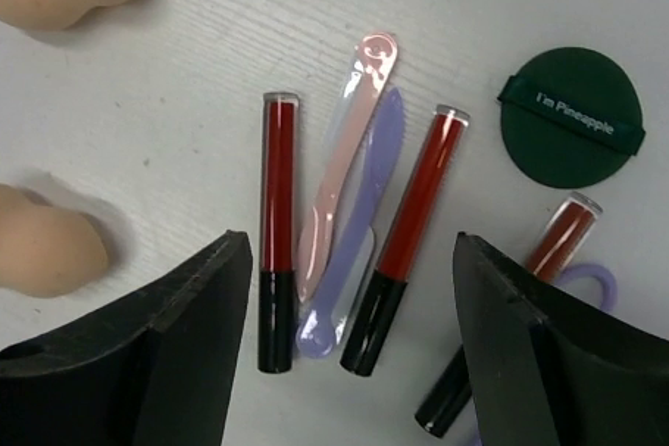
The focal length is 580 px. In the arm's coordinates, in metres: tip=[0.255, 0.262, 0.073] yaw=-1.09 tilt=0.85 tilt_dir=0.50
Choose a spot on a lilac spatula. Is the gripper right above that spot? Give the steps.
Lilac spatula: at (383, 150)
Spot straight below the gripper: (358, 219)
Offset right in the picture ≈ 0.010 m
Offset up in the picture ≈ 0.025 m
Picture right, in the arm's axes = (cos(yaw), sin(yaw)) = (cos(-1.09), sin(-1.09)) = (0.462, -0.887)
Picture up, in the arm's axes = (-sin(yaw), cos(yaw)) = (0.887, 0.462)
Move = offset right × picture right + offset up × picture up = 0.010 × (0.462, -0.887) + 0.025 × (0.887, 0.462) = (0.027, 0.003) m
Goal = tip + move = (0.255, 0.262) + (0.027, 0.003) = (0.282, 0.265) m
Length of the move = √(0.027² + 0.003²) = 0.027 m
Lined up (within 0.02 m)? 0.027 ≥ 0.02, so no
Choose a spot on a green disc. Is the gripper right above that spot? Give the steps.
Green disc: at (572, 117)
Spot straight below the gripper: (358, 219)
Offset right in the picture ≈ 0.079 m
Offset up in the picture ≈ 0.037 m
Picture right, in the arm's axes = (cos(yaw), sin(yaw)) = (cos(-1.09), sin(-1.09)) = (0.462, -0.887)
Picture up, in the arm's axes = (-sin(yaw), cos(yaw)) = (0.887, 0.462)
Move = offset right × picture right + offset up × picture up = 0.079 × (0.462, -0.887) + 0.037 × (0.887, 0.462) = (0.069, -0.053) m
Goal = tip + move = (0.255, 0.262) + (0.069, -0.053) = (0.324, 0.209) m
Length of the move = √(0.069² + (-0.053)²) = 0.087 m
Lined up (within 0.02 m)? 0.087 ≥ 0.02, so no
